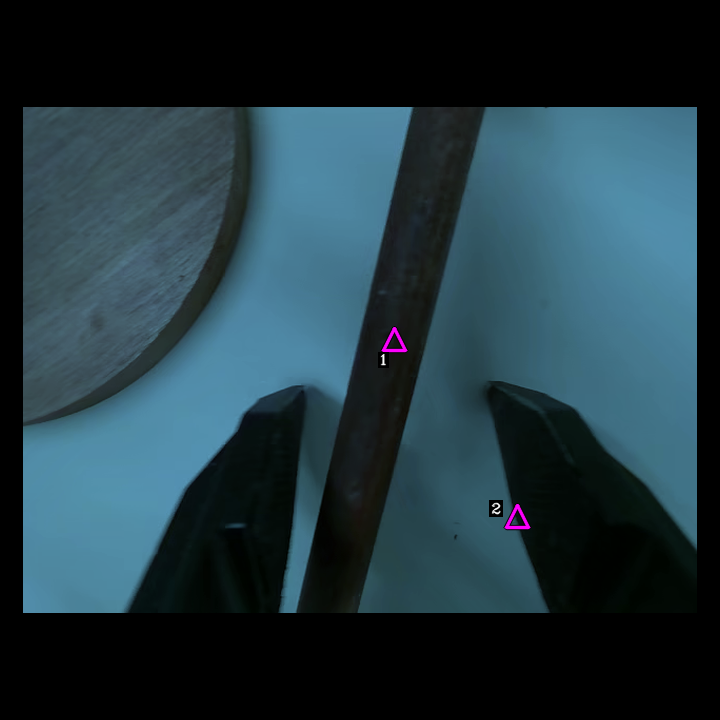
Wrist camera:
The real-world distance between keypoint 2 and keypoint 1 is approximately 4 cm.
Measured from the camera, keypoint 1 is 8 cm away.
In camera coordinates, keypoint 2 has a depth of 8 cm.
